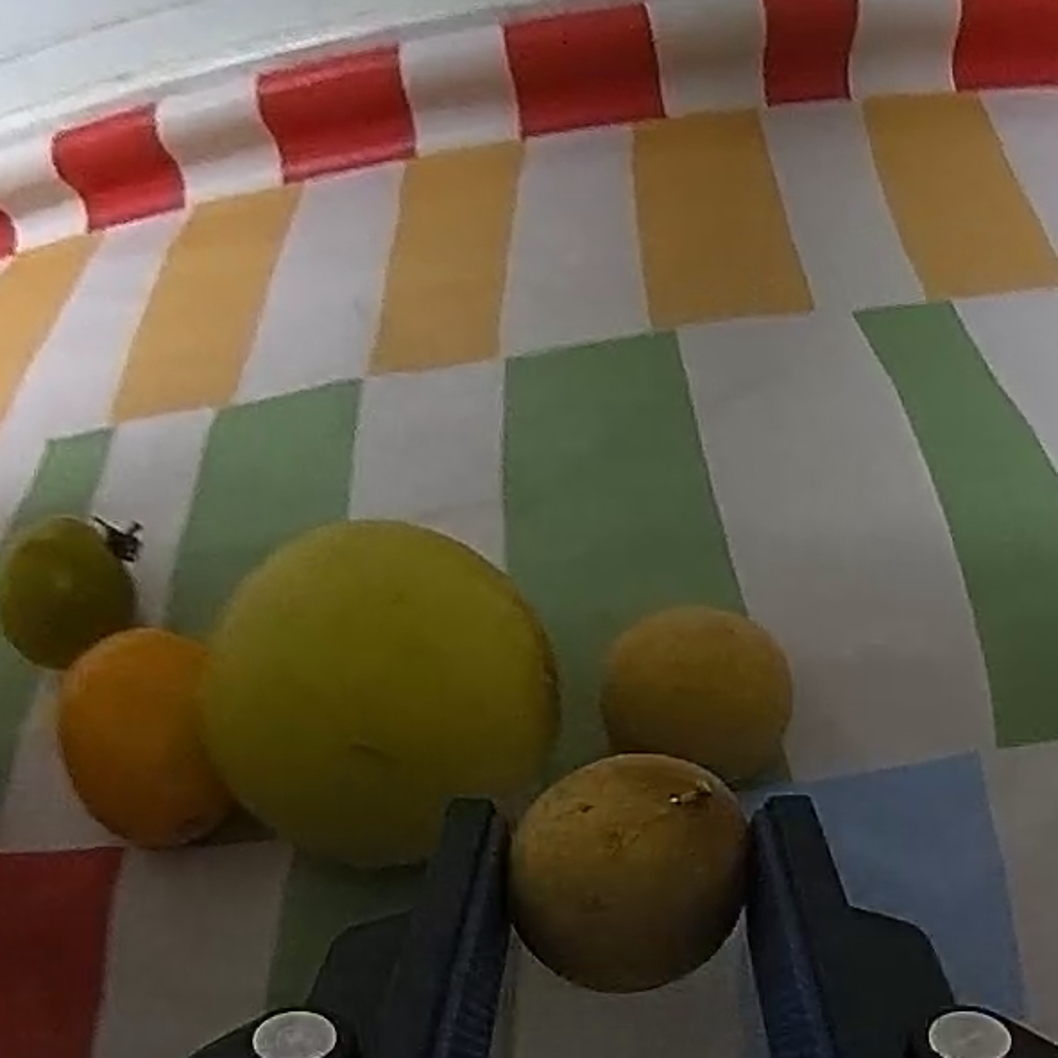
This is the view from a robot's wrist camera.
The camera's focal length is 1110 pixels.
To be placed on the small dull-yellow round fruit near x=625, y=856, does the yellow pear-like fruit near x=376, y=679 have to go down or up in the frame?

down

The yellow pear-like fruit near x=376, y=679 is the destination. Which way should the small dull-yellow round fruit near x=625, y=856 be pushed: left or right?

left

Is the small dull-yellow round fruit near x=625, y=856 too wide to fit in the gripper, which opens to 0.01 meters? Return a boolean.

true

